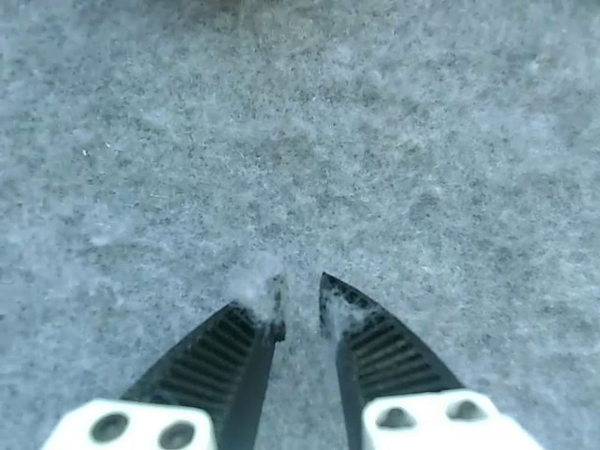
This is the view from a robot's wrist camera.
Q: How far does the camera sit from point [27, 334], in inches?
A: Approximately 5.5 inches.
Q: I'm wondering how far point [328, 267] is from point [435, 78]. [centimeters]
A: Approximately 6.9 centimeters.
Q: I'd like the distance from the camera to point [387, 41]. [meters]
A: Approximately 0.138 meters.
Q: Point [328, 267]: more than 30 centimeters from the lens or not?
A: No.
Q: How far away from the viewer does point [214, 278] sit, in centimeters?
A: Approximately 13.5 centimeters.
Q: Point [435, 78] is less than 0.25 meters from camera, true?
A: Yes.
